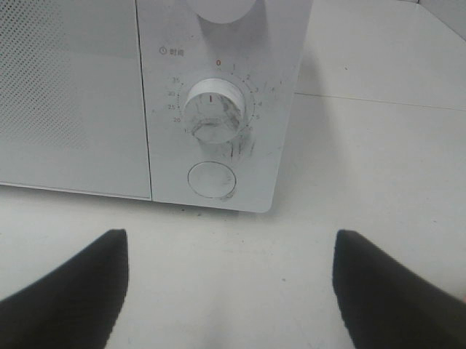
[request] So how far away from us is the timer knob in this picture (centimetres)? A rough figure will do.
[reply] 21
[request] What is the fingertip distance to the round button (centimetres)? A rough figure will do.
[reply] 15
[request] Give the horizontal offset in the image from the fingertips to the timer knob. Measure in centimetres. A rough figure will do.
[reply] 1 left
